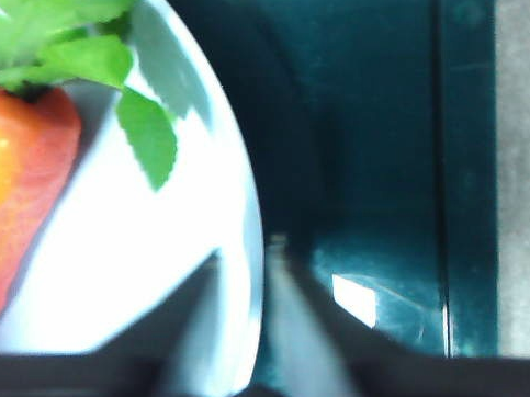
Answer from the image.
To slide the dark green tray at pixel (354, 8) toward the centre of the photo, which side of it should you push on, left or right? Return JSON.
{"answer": "right"}
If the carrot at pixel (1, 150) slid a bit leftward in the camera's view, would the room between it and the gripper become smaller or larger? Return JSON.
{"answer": "larger"}
